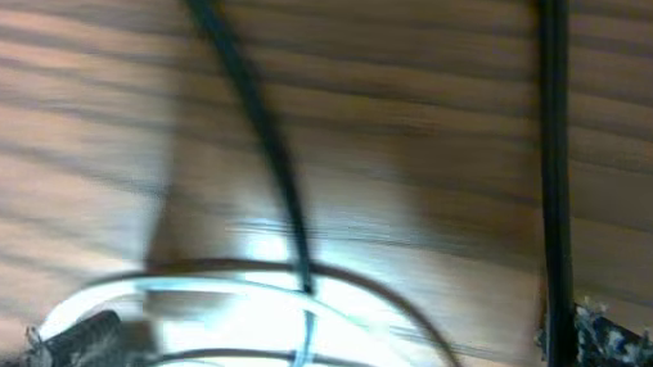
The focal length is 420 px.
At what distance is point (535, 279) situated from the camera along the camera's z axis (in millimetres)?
92

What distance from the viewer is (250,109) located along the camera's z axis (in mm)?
88

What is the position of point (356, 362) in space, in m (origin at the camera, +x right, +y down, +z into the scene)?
(0.008, 0.045, 0.103)

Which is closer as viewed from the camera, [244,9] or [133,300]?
[244,9]

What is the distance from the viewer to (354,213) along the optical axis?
92 mm

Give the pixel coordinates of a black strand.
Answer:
[265,126]

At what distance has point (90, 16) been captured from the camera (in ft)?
0.283

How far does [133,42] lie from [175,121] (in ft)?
0.058

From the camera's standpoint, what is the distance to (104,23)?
0.087 meters

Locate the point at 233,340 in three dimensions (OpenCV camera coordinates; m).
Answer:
(-0.024, 0.041, 0.105)

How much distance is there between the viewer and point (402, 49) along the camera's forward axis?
82mm

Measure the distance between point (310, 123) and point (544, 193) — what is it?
51 millimetres

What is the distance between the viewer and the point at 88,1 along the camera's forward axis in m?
0.086

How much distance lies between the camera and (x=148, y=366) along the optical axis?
0.362 feet

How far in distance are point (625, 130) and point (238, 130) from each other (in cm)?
7.8
